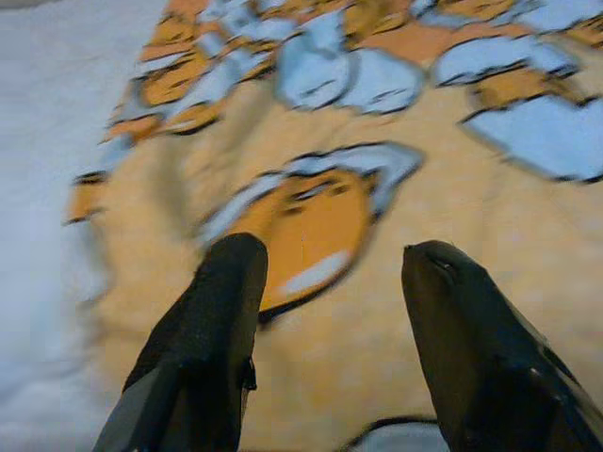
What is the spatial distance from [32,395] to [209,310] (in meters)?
0.299

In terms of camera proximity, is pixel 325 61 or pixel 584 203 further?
pixel 325 61

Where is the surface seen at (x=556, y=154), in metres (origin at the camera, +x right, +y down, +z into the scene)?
(0.202, -0.059, 0.311)

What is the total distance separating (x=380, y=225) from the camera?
285 millimetres

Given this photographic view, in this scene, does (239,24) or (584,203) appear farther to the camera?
(239,24)

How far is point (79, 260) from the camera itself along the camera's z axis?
0.914 ft

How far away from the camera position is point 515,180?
298 mm

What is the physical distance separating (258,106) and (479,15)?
351 millimetres

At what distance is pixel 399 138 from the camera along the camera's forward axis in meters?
0.350

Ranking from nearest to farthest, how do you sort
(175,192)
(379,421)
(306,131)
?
(379,421)
(175,192)
(306,131)

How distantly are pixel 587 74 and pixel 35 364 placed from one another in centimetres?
54.6

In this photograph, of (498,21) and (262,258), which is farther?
(498,21)

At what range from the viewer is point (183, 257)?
0.816 feet

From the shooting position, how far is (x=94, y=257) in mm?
266

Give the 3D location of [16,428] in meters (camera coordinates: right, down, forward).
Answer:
(-0.208, 0.144, 0.277)

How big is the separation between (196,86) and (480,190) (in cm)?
35.5

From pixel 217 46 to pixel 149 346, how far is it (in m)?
0.571

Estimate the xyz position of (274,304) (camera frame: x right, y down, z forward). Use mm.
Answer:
(-21, 52, 259)

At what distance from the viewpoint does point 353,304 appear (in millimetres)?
251

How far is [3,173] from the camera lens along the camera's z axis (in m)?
0.439

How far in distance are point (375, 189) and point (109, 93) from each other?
1.439 feet

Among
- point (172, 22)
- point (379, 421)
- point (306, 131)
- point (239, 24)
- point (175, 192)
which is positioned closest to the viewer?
point (379, 421)

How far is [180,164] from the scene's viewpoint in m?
0.330
